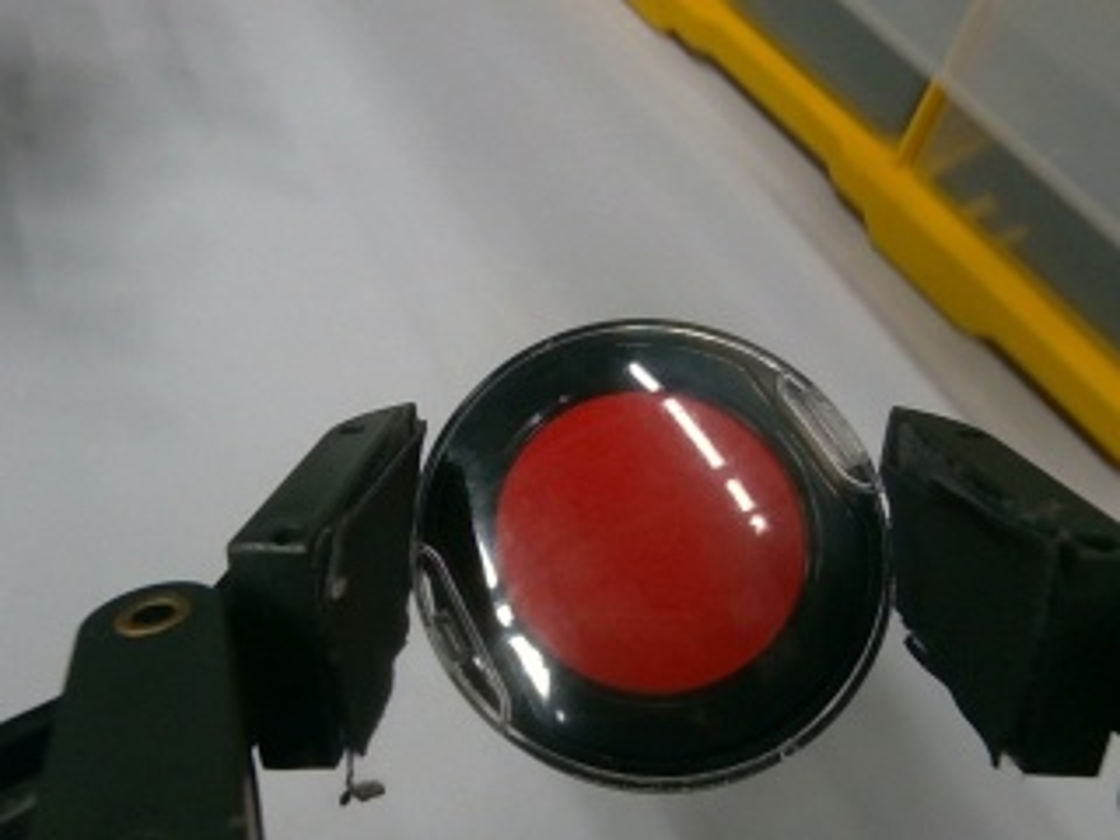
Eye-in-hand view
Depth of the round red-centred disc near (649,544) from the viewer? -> 7.9 cm
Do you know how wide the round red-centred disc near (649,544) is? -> 3.2 cm
